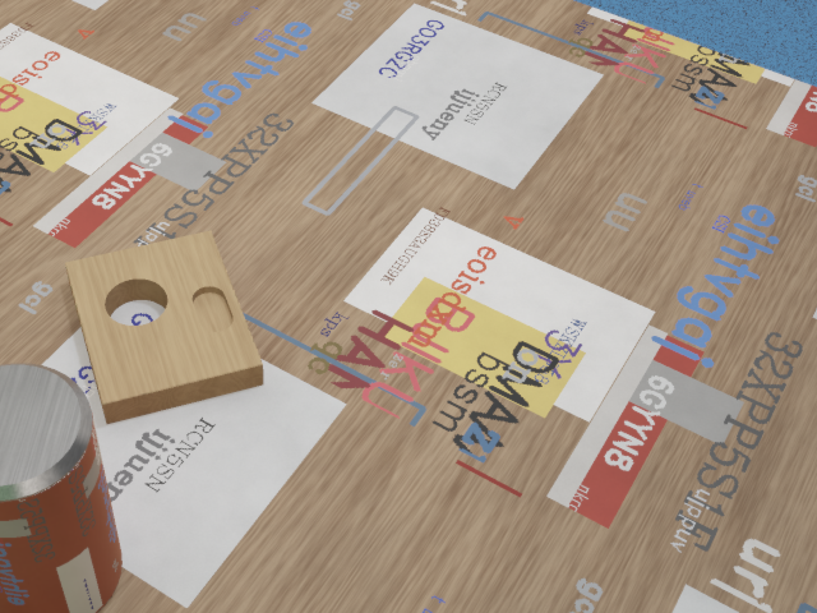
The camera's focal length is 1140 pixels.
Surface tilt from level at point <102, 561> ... 90 deg
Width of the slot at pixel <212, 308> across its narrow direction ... 2 centimetres
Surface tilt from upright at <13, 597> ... 0 deg
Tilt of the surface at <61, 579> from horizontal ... 90 deg
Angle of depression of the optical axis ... 49 deg
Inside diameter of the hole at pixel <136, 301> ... 3 centimetres
